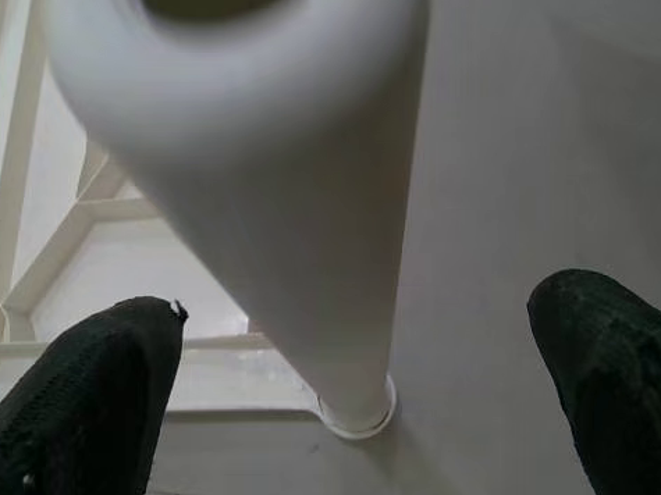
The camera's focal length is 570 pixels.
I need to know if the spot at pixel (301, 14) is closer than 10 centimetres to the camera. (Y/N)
Y.
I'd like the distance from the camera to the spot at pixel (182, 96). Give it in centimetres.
6.8 centimetres from the camera.
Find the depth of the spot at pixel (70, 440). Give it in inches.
2.5 inches, roughly.
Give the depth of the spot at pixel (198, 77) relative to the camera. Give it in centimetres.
About 6.8 centimetres from the camera.
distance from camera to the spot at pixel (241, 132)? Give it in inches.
About 2.8 inches from the camera.
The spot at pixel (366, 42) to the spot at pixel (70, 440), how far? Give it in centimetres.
Best guess: 5.9 centimetres.
